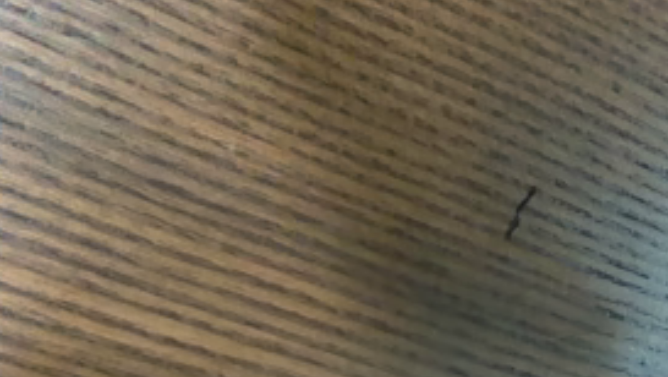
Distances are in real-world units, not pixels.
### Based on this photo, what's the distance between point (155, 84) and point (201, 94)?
5 mm

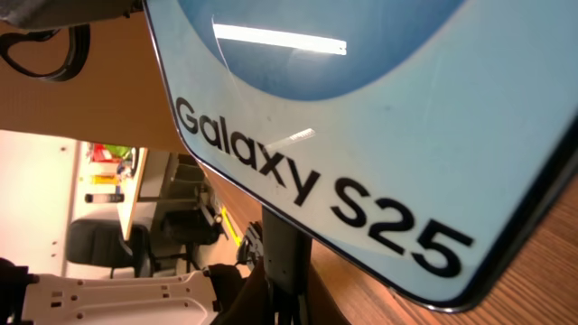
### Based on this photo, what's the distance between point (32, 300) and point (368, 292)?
360 mm

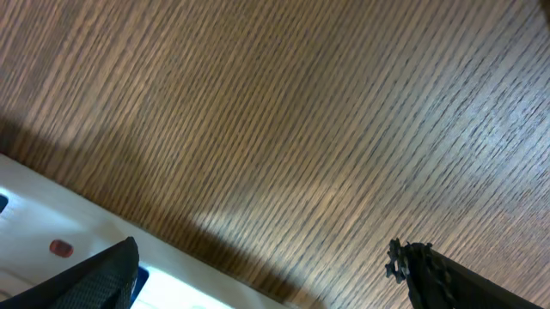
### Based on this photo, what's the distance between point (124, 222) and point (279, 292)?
73 mm

